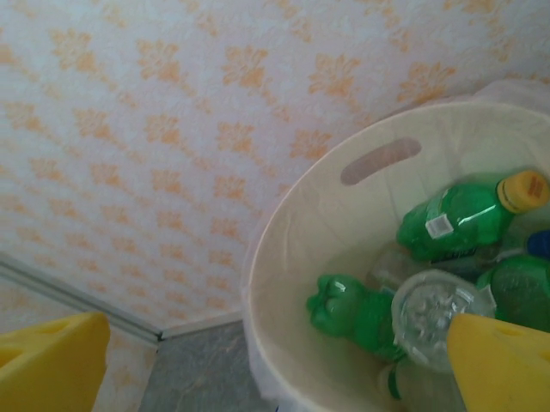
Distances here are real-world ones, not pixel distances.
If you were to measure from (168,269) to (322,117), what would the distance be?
1.534ft

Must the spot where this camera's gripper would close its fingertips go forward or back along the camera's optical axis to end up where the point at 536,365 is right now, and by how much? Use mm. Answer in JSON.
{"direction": "back", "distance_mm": 29}

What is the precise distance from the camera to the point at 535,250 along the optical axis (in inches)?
11.03

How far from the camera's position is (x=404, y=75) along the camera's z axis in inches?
13.47

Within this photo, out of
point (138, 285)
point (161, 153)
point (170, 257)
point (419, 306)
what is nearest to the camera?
point (419, 306)

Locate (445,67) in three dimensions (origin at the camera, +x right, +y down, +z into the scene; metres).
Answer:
(0.166, -0.135, 0.331)

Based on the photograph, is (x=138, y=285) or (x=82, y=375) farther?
(x=138, y=285)

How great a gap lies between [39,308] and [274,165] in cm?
67.3

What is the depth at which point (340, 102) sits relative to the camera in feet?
1.221

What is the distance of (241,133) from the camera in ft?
1.372

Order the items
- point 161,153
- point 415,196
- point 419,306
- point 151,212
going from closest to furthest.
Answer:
point 419,306, point 415,196, point 161,153, point 151,212

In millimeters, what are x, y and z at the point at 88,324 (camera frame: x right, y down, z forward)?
(-48, 30, 84)

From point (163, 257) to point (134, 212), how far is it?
0.424 ft

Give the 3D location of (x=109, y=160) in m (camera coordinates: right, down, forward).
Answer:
(-0.241, -0.062, 0.477)

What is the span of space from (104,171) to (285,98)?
0.299 m

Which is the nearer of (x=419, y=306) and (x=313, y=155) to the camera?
(x=419, y=306)

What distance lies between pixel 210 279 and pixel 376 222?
0.410 metres

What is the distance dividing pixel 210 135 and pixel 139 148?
10.7cm

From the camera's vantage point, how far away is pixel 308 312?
344mm

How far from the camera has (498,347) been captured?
7.4 cm

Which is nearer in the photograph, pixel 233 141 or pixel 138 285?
pixel 233 141

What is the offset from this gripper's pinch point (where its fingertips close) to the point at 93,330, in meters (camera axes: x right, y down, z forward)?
(-0.048, -0.002, -0.008)

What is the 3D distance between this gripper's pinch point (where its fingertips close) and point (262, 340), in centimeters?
18.0

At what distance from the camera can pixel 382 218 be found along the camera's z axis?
1.334 ft

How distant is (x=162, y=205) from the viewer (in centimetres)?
53.9

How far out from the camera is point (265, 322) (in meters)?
0.284

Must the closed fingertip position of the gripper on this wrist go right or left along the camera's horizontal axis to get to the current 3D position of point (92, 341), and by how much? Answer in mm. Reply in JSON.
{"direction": "left", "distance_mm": 48}
